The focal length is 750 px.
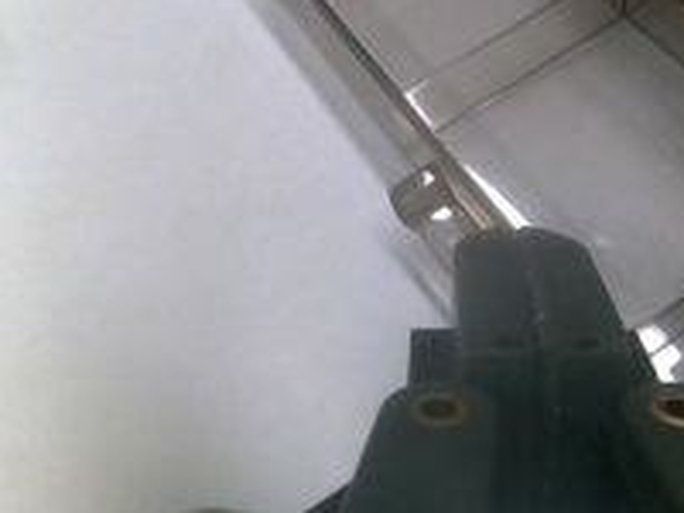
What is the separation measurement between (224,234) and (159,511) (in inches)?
2.41

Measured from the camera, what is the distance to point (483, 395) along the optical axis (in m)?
0.07

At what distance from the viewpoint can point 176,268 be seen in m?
0.18

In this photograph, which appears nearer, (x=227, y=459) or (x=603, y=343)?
(x=603, y=343)

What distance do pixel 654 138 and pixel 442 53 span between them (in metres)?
0.06

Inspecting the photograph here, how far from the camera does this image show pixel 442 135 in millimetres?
174

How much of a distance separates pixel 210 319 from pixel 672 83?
11.8 cm

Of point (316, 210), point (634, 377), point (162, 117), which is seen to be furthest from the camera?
point (162, 117)

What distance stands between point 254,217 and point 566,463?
11.7cm

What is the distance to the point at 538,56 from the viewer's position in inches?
7.03

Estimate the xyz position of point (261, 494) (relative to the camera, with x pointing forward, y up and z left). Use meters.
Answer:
(0.144, -0.045, 0.015)

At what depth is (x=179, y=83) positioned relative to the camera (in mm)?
206

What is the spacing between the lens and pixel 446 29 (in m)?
0.19

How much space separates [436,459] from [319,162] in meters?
0.12

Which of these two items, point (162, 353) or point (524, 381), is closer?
point (524, 381)

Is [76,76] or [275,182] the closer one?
[275,182]

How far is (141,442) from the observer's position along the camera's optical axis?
15.7 cm

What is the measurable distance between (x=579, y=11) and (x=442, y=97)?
4.3 cm

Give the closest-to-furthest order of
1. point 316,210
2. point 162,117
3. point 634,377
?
point 634,377 < point 316,210 < point 162,117

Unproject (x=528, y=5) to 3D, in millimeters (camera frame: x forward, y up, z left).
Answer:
(188, 66, -49)

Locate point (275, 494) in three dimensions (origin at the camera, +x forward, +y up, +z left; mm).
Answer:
(143, -45, 12)

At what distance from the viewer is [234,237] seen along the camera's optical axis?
17.6 centimetres

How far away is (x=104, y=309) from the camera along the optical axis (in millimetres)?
175
